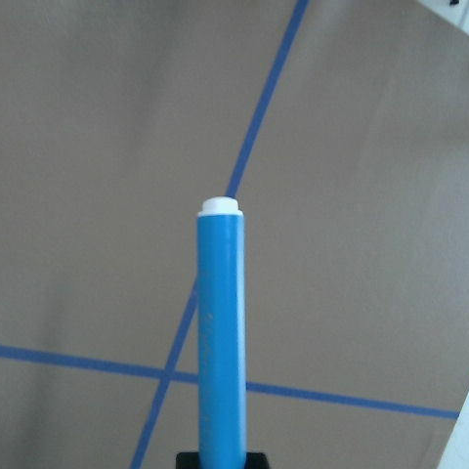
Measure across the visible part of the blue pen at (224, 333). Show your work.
Actual size ≈ 1.3 cm
Opposite edges: (199, 333), (244, 333)
Size in the image = 244 − 199 = 45 px
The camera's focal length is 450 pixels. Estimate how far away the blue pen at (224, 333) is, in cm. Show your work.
Depth = focal length × actual size / size in the image = 450 × 1.3 / 45 = 13.0 cm
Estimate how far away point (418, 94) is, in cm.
44.0
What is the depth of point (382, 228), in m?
0.454
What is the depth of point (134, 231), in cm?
36.4
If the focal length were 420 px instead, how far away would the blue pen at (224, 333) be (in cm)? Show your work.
Depth = focal length × actual size / size in the image = 420 × 1.3 / 45 = 12.1 cm
